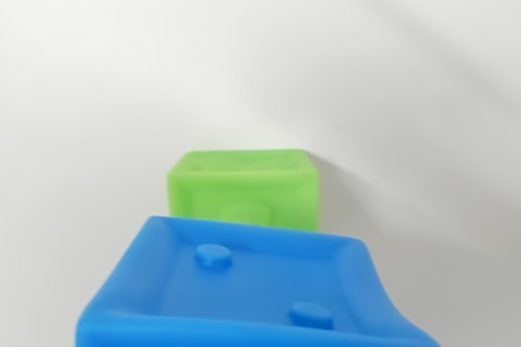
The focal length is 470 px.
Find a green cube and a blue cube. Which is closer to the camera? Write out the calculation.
Green cube: at (265, 188), depth: about 16.7 cm
Blue cube: at (226, 332), depth: about 6.9 cm
Depths: 6.9 < 16.7
Closer to the camera: blue cube
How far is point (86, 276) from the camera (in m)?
0.229
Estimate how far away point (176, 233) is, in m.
0.103
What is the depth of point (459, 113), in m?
0.209
